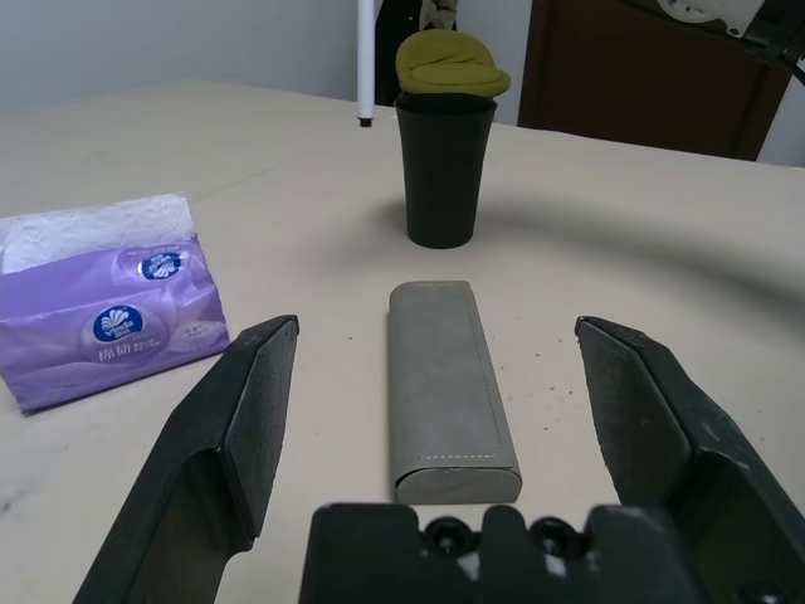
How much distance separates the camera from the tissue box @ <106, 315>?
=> 27 cm
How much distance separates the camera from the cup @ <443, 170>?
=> 39 cm
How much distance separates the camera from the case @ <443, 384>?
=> 26 cm
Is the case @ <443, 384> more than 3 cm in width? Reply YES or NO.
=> YES
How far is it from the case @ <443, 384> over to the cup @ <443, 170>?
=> 20 cm
